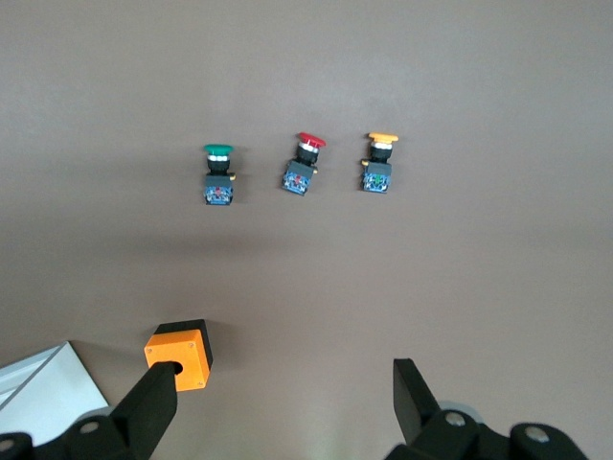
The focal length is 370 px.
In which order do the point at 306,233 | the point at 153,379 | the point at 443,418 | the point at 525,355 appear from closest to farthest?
the point at 443,418 < the point at 153,379 < the point at 306,233 < the point at 525,355

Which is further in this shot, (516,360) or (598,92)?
(516,360)

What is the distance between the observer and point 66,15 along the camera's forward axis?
1.473 ft

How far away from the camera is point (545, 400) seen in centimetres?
64.6

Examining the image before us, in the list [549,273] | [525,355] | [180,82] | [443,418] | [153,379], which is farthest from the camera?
[525,355]

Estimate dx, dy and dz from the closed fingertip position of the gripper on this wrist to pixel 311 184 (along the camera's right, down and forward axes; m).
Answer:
(0.015, -0.126, 0.358)

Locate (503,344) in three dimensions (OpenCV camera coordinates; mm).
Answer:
(323, 187, 610)

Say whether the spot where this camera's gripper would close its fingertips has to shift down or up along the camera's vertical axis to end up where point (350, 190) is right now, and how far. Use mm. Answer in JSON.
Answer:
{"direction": "up", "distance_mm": 118}

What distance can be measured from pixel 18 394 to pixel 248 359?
295 millimetres

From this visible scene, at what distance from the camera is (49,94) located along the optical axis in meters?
0.472

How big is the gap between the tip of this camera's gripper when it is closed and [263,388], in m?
0.492

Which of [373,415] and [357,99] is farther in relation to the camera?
[373,415]

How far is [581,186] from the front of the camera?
21.38 inches

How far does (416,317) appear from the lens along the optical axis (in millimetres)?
587

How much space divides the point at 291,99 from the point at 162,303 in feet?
1.156

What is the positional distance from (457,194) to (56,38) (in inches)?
22.27

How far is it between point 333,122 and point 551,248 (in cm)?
38.8

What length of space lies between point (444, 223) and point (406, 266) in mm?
85

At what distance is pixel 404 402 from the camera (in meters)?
0.133

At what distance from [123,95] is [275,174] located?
0.726 ft

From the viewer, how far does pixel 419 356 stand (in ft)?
1.993

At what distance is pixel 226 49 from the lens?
0.469 metres

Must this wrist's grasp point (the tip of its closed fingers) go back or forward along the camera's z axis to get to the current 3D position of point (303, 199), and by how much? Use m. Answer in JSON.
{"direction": "forward", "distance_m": 0.363}

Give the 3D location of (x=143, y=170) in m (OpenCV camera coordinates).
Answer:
(-0.226, -0.084, 0.504)

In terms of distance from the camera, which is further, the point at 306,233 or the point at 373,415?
the point at 373,415

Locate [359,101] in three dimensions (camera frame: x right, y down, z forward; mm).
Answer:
(68, -174, 494)

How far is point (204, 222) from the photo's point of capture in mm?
529
